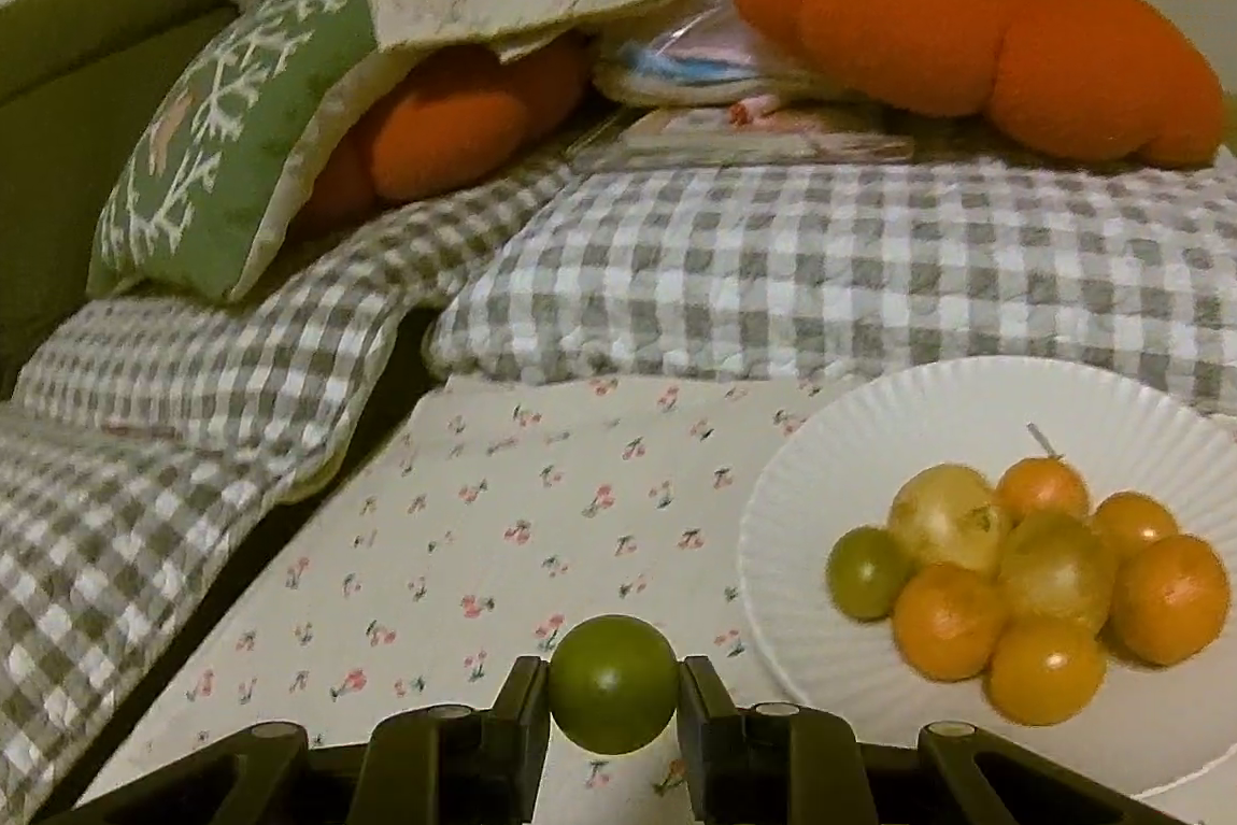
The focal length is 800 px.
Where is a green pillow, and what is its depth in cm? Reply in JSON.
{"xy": [243, 132], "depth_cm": 46.6}
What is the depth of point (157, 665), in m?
0.362
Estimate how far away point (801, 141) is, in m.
0.490
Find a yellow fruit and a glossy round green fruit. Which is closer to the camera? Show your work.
Yellow fruit: at (1050, 666), depth ≈ 20.6 cm
Glossy round green fruit: at (614, 666), depth ≈ 13.5 cm
Comparison: 13.5 < 20.6
Closer: glossy round green fruit
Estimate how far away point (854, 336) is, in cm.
38.3
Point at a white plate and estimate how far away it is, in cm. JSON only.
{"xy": [1152, 729], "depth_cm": 19.2}
